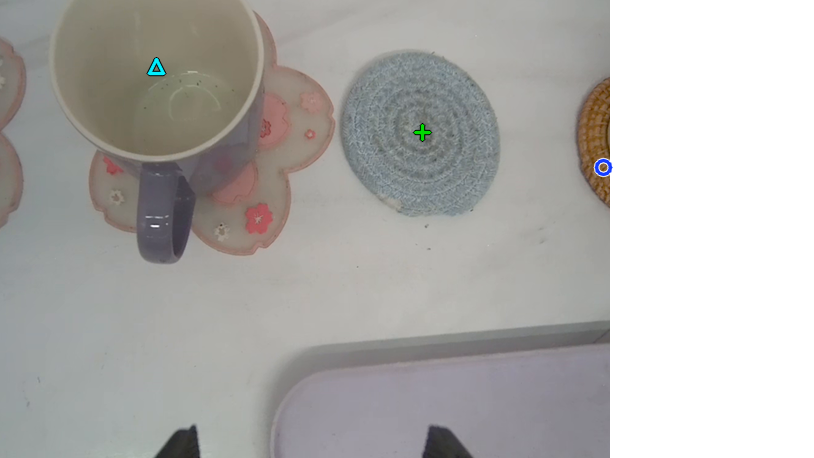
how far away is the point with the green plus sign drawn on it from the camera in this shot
It's 27.1 cm away.
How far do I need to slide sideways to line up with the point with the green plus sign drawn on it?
It's 7.1 cm right.
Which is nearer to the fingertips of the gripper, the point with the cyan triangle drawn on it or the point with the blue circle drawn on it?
Should be the point with the cyan triangle drawn on it.
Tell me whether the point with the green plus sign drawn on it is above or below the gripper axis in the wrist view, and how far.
Offset is 1.4 cm up.
